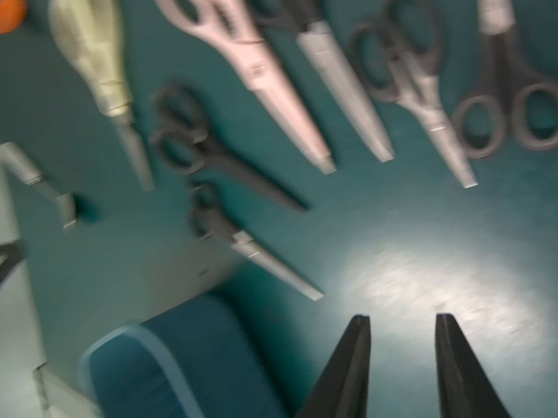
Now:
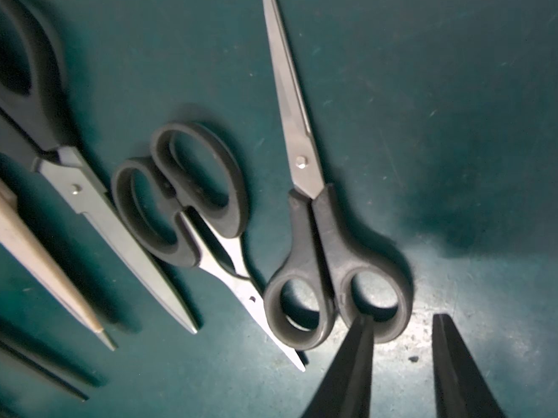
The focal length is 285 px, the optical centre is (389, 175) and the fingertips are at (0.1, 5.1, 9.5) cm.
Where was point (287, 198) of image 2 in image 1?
[481, 35]
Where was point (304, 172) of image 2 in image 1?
[498, 13]
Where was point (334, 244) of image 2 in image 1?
[517, 66]
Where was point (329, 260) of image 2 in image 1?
[510, 82]
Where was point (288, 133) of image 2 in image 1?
out of view
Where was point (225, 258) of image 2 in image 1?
[421, 94]
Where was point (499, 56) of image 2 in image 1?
out of view
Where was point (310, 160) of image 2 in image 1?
[503, 2]
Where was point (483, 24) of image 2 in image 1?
out of view
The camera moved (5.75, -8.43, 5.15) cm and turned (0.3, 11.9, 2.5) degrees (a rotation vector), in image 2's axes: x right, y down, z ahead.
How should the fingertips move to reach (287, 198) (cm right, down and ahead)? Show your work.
Same point in image 1: (481, 35)
Lens distortion: small, but non-square pixels can throw off triangulation
Depth: about 11.9 cm
Right of the camera = (x - centre x) * depth / focal length = (287 - 389) * 11.9 / 285 = -4.3 cm
Down from the camera = (y - centre y) * depth / focal length = (198 - 175) * 11.9 / 285 = 1.0 cm
From the fingertips = (right, down, depth) - fingertips = (-4.3, 1.0, 11.9) - (0.1, 5.1, 9.5) = (-4.4, -4.1, 2.4) cm
Between the fingers? no
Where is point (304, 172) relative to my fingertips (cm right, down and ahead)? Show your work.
Same point in image 1: (498, 13)
Lens distortion: small, but non-square pixels can throw off triangulation
Depth: about 11.6 cm
Right of the camera = (x - centre x) * depth / focal length = (304 - 389) * 11.6 / 285 = -3.5 cm
Down from the camera = (y - centre y) * depth / focal length = (172 - 175) * 11.6 / 285 = -0.1 cm
From the fingertips = (right, down, depth) - fingertips = (-3.5, -0.1, 11.6) - (0.1, 5.1, 9.5) = (-3.6, -5.2, 2.1) cm
Between the fingers? no
